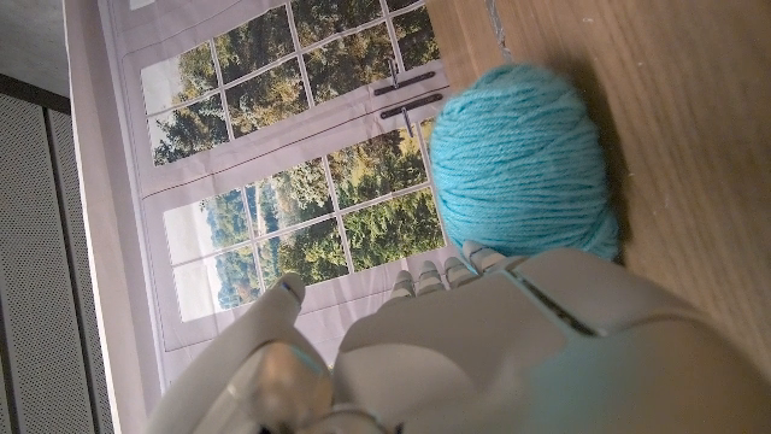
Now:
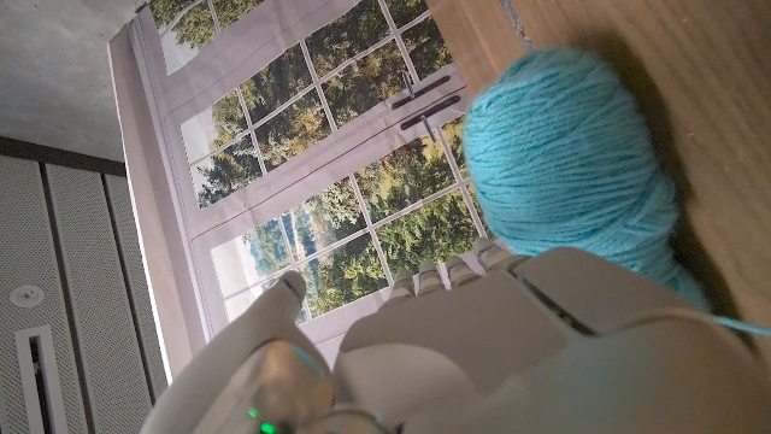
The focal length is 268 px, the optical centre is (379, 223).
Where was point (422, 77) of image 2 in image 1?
[407, 68]
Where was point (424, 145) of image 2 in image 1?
[401, 138]
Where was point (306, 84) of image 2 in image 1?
[287, 52]
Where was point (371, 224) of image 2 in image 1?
[339, 210]
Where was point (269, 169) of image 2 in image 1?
[237, 135]
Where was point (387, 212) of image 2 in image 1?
[356, 200]
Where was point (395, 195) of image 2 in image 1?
[366, 184]
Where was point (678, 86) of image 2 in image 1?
[627, 126]
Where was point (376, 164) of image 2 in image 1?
[351, 149]
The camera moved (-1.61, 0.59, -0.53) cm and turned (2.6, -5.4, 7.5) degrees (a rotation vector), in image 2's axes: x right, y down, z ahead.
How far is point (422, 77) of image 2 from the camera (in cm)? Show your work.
Match in image 1: (407, 68)
Lens distortion: small, but non-square pixels can throw off triangulation
Depth ≈ 55.6 cm
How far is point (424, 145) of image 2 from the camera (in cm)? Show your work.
Match in image 1: (401, 138)
Lens distortion: small
Corrected for the turn = (401, 138) rotated by (-2.6, 5.4, -7.5) degrees = (416, 147)
Shift in x = 416 − 424 = -8 px, too small to triangulate
Depth ≈ 54.5 cm
